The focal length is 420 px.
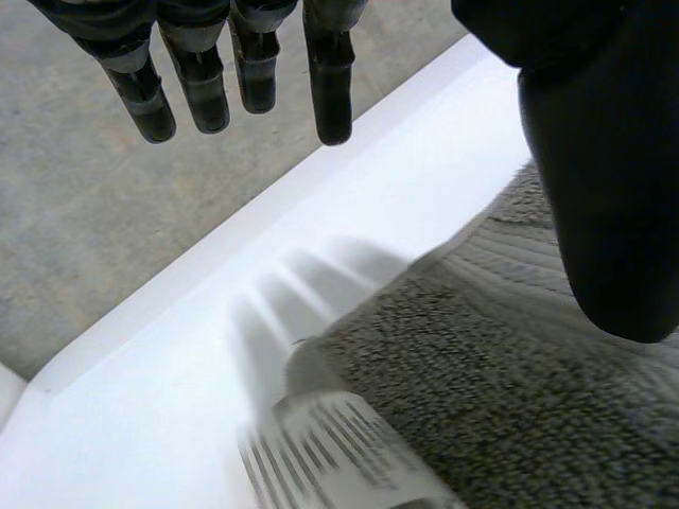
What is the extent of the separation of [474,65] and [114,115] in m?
0.397

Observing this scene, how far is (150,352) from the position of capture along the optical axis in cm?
31.9

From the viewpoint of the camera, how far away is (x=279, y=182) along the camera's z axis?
0.524 meters

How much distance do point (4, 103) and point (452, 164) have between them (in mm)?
449

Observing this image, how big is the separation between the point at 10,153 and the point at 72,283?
5.96 inches

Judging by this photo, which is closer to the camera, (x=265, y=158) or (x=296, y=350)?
(x=296, y=350)

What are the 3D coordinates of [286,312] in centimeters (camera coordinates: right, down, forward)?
(-3.1, 3.1, 24.2)

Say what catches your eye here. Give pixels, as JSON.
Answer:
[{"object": "white label", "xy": [340, 451]}]

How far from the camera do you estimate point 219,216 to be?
527 millimetres

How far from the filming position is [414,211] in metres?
0.251

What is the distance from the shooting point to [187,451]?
0.191 metres

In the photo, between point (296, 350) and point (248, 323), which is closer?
point (296, 350)

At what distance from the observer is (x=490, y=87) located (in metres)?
0.354

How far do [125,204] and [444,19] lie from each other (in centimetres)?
49.8

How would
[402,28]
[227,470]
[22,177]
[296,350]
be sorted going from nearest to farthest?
1. [227,470]
2. [296,350]
3. [22,177]
4. [402,28]

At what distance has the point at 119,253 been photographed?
49.2 centimetres

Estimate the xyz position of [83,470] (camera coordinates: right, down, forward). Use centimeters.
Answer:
(-14.5, 12.0, 23.3)

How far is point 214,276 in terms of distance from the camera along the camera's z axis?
0.375 meters
